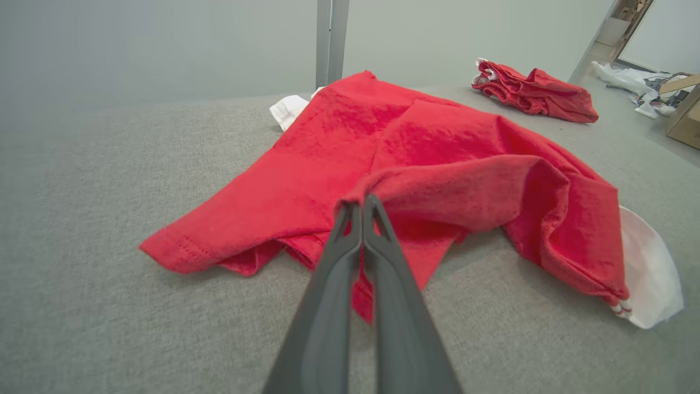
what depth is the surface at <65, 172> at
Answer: 21 cm
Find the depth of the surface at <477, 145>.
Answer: 20 cm
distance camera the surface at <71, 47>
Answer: 45 cm
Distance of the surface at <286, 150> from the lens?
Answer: 23 cm
